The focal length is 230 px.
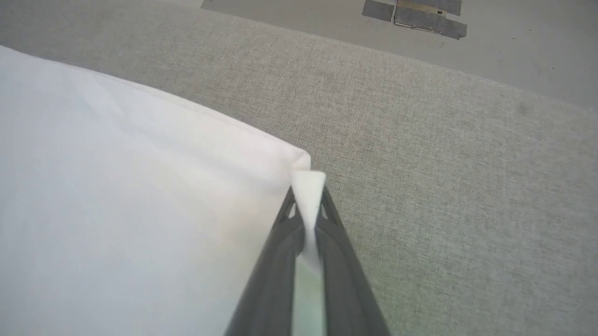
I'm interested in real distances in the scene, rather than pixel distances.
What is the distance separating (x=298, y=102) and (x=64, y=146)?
0.143 meters

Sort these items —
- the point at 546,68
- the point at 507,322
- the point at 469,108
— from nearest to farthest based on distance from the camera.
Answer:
the point at 507,322, the point at 469,108, the point at 546,68

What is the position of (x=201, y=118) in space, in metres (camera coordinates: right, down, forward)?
(-0.056, -0.028, 0.131)

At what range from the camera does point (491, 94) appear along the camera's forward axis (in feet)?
0.450

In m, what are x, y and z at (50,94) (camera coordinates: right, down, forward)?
(-0.159, -0.046, 0.139)

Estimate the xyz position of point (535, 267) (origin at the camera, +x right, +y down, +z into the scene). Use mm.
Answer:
(115, 50, 107)

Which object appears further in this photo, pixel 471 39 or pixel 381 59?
pixel 471 39

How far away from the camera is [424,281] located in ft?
0.350

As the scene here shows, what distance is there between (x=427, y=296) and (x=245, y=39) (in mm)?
176

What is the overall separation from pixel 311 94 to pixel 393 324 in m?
0.123

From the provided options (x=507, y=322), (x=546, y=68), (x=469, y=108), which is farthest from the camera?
(x=546, y=68)

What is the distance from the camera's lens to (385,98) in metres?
0.134

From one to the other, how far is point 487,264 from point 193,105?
17.5 centimetres

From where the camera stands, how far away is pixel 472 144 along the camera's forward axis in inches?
4.89

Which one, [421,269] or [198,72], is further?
[198,72]

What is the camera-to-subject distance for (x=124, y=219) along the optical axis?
11.3 centimetres

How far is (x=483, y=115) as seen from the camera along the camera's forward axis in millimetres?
131

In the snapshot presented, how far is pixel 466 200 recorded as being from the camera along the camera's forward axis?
0.116 metres

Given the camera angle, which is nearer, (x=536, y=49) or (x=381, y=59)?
(x=381, y=59)

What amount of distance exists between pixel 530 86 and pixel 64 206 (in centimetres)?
77.7

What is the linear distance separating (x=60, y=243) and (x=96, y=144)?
5.7 cm

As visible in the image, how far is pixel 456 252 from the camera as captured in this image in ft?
0.359

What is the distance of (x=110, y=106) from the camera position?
13.7cm
